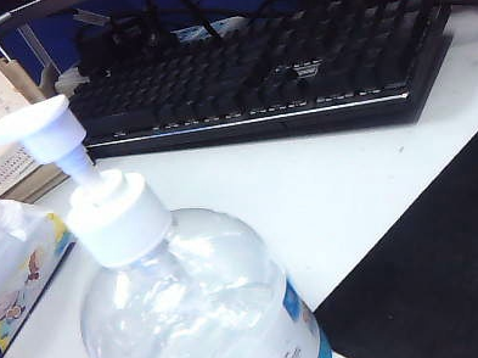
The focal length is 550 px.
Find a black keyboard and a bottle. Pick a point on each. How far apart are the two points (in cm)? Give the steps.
Black keyboard: pixel (349, 61), depth ~ 40.6 cm
Bottle: pixel (197, 329), depth ~ 19.5 cm
Offset across the image ~ 16.7 cm
Depth offset = 40.6 - 19.5 = 21.1 cm
Total distance = sqrt(offset across the image**2 + depth offset**2) = sqrt(16.7**2 + 21.1**2) = 26.9 cm
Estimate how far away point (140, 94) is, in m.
0.545
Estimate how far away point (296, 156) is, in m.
0.423
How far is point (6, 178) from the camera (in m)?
0.525
